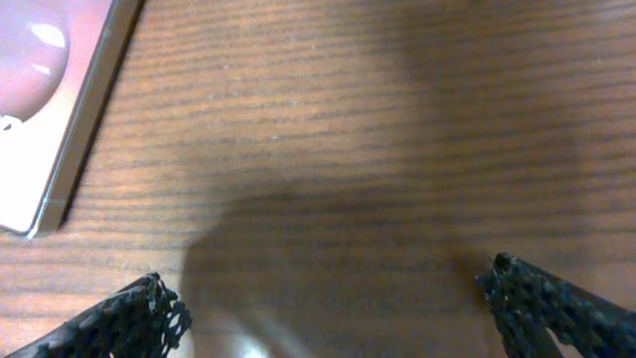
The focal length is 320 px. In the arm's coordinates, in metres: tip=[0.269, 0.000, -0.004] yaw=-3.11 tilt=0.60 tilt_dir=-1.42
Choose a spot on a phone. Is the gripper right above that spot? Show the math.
Phone: at (65, 35)
Spot straight below the gripper: (315, 292)
Error right in the picture ≈ -0.085 m
Error up in the picture ≈ 0.084 m
Picture right, in the arm's axes = (cos(yaw), sin(yaw)) = (cos(-3.11), sin(-3.11)) = (-1.000, -0.032)
Picture up, in the arm's axes = (-sin(yaw), cos(yaw)) = (0.032, -1.000)
Move = error right × picture right + error up × picture up = -0.085 × (-1.000, -0.032) + 0.084 × (0.032, -1.000) = (0.088, -0.081) m
Target = tip + move = (0.269, 0.000) + (0.088, -0.081) = (0.357, -0.081) m
Distance to move = √(0.088² + (-0.081)²) = 0.120 m
Lined up (within 0.02 m)? 0.120 ≥ 0.02, so no
